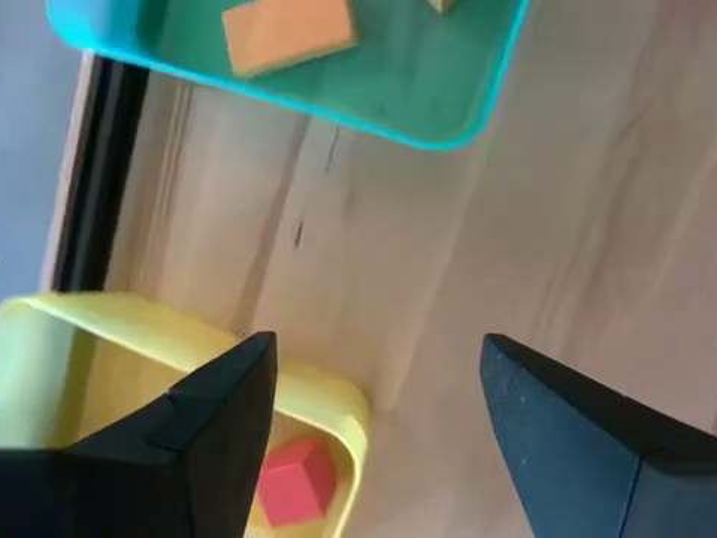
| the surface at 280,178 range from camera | 251mm. |
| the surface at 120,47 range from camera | 228mm. |
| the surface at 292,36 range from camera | 223mm. |
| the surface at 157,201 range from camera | 268mm. |
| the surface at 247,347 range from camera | 95mm. |
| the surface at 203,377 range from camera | 80mm. |
